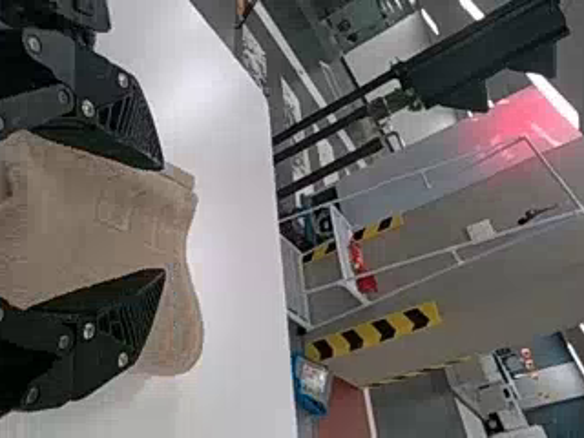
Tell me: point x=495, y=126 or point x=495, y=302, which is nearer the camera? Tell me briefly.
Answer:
Point x=495, y=302 is in front.
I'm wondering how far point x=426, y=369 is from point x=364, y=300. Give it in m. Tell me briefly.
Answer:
approx 0.88 m
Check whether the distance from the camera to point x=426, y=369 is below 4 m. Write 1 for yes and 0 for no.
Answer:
1
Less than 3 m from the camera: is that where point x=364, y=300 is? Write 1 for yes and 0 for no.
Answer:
1
